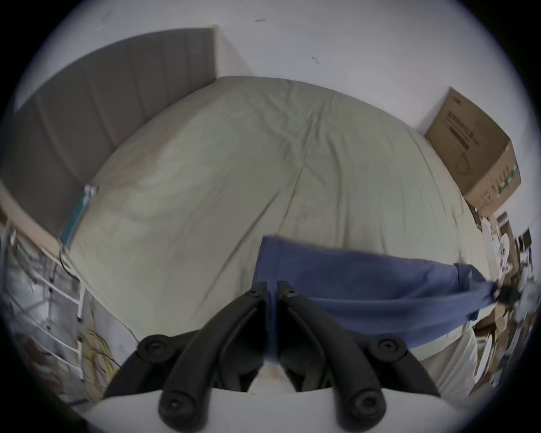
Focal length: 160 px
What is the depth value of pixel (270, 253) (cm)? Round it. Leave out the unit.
19
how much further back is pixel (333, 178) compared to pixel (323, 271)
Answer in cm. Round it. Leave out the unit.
10
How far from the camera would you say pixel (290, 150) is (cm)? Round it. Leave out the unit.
31
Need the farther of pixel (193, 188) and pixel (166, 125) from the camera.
pixel (166, 125)
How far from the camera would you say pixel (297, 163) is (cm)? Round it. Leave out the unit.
29
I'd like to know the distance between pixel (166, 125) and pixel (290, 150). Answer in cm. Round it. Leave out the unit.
36
